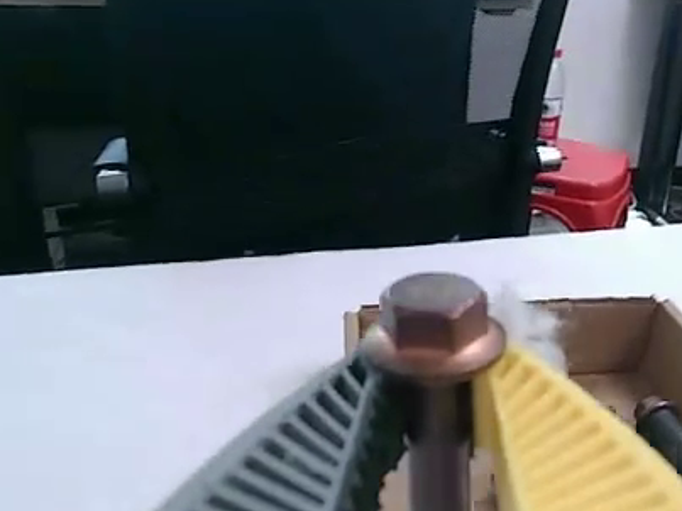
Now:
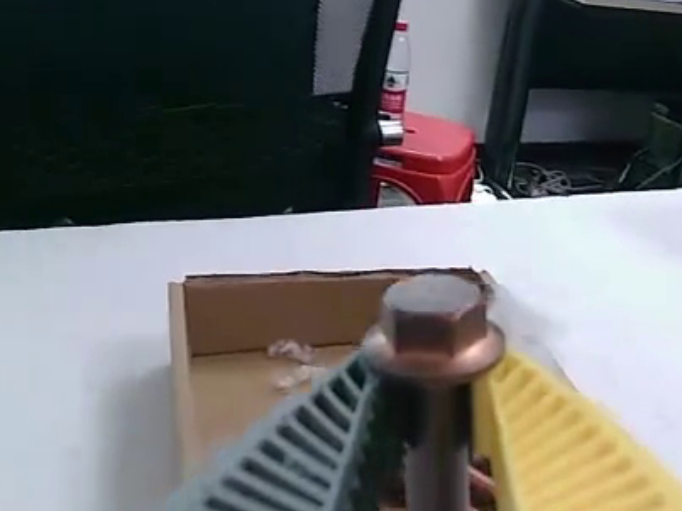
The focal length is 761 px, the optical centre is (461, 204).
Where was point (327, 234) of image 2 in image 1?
[494, 263]
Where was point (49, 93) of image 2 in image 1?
[231, 131]
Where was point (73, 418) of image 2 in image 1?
hidden
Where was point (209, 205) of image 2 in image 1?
[373, 234]
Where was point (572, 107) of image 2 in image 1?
out of view
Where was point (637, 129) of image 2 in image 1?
out of view
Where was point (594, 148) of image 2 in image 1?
out of view
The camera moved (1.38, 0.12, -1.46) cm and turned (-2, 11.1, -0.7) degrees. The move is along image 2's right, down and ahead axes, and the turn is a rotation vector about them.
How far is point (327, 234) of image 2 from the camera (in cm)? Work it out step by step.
Same point in image 1: (494, 263)
Lens distortion: small
Corrected for the turn = (494, 263) rotated by (2, -11.1, 0.7) degrees = (345, 236)
Disparity in x = 345 − 327 = 18 px
Pixels from centre = 345 − 461 = -116 px
Depth = (focal length × move right − pixels from centre × move ahead) / disparity = (761 × 1.38 − (-116) × (-1.46)) / 18 = (1050.18 − 169.36) / 18 = 880.82 / 18 = 48.9 cm
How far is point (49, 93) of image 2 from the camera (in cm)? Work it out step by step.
Same point in image 1: (231, 131)
Lens distortion: small
Corrected for the turn = (231, 131) rotated by (2, -11.1, 0.7) degrees = (58, 93)
Disparity in x = 58 − 49 = 9 px, too small to triangulate
Estimated depth ≈ 70.0 cm
